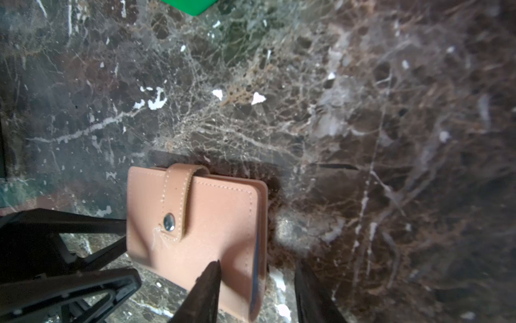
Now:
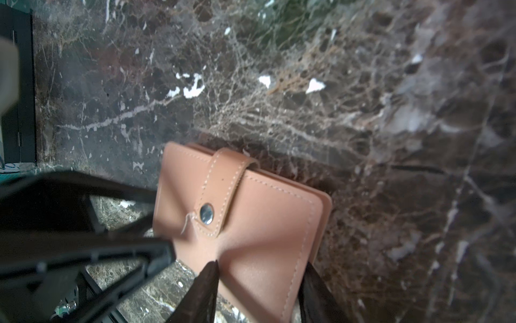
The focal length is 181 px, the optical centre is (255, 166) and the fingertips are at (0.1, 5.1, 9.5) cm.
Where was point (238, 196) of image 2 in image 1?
[192, 200]
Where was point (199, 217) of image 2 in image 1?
[163, 228]
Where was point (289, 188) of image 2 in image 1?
[232, 185]
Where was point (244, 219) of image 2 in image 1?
[201, 219]
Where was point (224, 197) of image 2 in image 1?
[179, 203]
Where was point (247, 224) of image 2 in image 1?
[204, 223]
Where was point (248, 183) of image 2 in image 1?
[199, 187]
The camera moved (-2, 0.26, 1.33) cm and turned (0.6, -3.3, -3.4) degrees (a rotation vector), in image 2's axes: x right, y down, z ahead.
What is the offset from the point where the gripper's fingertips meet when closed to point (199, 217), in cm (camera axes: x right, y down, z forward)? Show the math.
Same point in image 1: (163, 228)
Lens distortion: small
Corrected for the turn = (163, 228) rotated by (-0.6, 3.3, 3.4) degrees = (172, 223)
Parallax in x = 172 - 199 = -27 px
Pixels from centre = 172 - 255 = -83 px
Depth = (focal length * move right - pixels from centre * move ahead) / parallax = (181 * (-2) - (-83) * 1.33) / (-27) = (-362 - (-110.39)) / (-27) = -251.61 / (-27) = 9.3 cm
Right of the camera = (x - centre x) * depth / focal length = (199 - 255) * 9.3 / 181 = -2.9 cm
Down from the camera = (y - centre y) * depth / focal length = (217 - 166) * 9.3 / 181 = 2.6 cm
From the fingertips = (right, down, depth) - fingertips = (-2.9, 2.6, 9.3) - (0.1, 5.1, 9.5) = (-3.0, -2.5, -0.2) cm
Would closing now pinch that exact spot? no
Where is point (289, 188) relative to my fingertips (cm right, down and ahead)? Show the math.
Same point in image 1: (232, 185)
Lens distortion: small
Corrected for the turn = (232, 185) rotated by (-0.6, 3.3, 3.4) degrees = (241, 186)
Parallax in x = 241 - 289 = -48 px
Pixels from centre = 241 - 255 = -14 px
Depth = (focal length * move right - pixels from centre * move ahead) / parallax = (181 * (-2) - (-14) * 1.33) / (-48) = (-362 - (-18.62)) / (-48) = -343.38 / (-48) = 7.2 cm
Right of the camera = (x - centre x) * depth / focal length = (289 - 255) * 7.2 / 181 = 1.4 cm
Down from the camera = (y - centre y) * depth / focal length = (188 - 166) * 7.2 / 181 = 0.9 cm
From the fingertips = (right, down, depth) - fingertips = (1.4, 0.9, 7.2) - (0.1, 5.1, 9.5) = (1.3, -4.2, -2.3) cm
Would closing now pinch that exact spot? no
